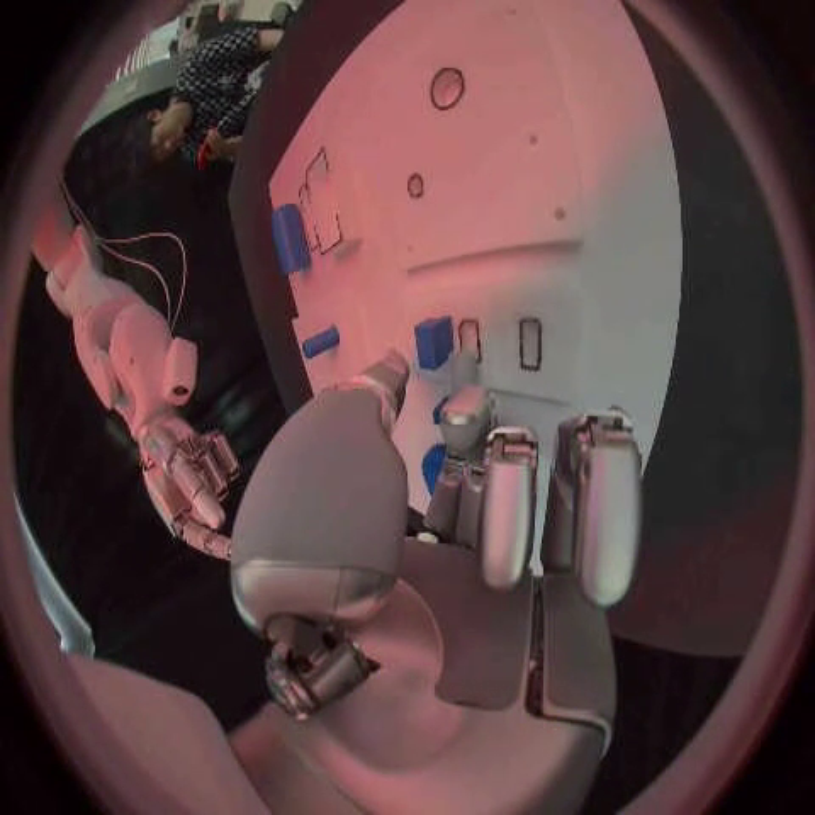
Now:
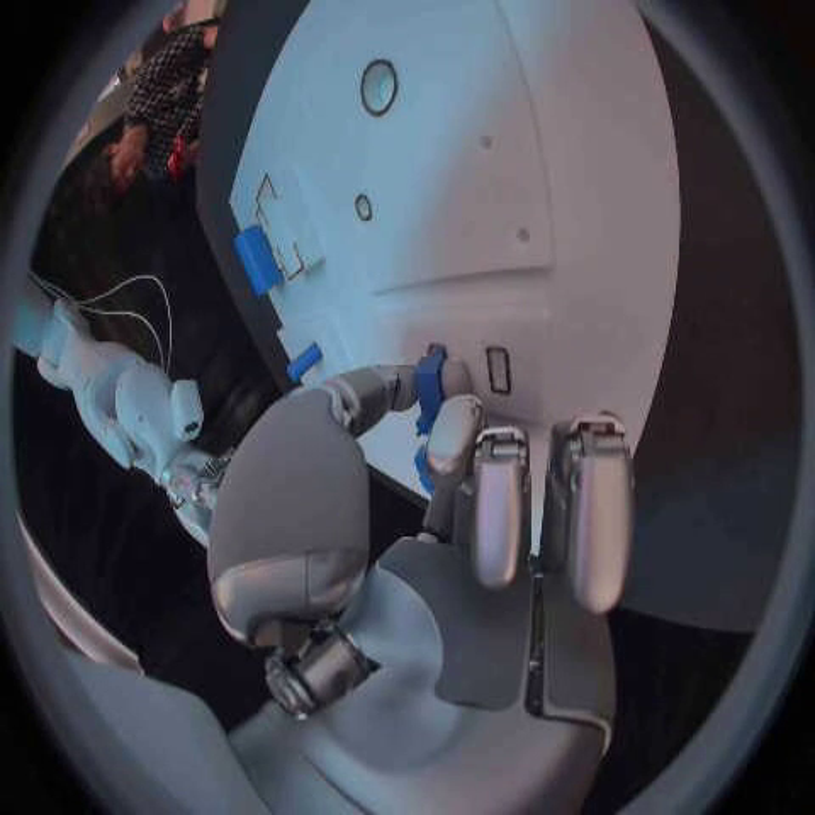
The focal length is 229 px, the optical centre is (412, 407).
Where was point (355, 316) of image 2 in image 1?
[384, 297]
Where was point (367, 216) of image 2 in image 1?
[418, 193]
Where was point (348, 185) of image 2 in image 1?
[404, 167]
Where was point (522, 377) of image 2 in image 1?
[551, 352]
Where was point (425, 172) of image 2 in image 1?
[479, 158]
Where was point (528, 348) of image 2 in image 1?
[559, 320]
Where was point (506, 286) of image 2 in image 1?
[542, 260]
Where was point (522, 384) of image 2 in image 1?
[551, 360]
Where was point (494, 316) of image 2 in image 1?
[529, 289]
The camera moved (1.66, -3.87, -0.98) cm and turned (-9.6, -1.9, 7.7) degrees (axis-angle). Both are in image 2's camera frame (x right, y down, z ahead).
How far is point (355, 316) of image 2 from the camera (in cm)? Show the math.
In image 1: (384, 297)
Lens distortion: too large to triangulate
Estimated depth ≈ 17.3 cm
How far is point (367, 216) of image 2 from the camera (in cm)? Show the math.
In image 1: (418, 193)
Lens distortion: too large to triangulate
Estimated depth ≈ 11.0 cm
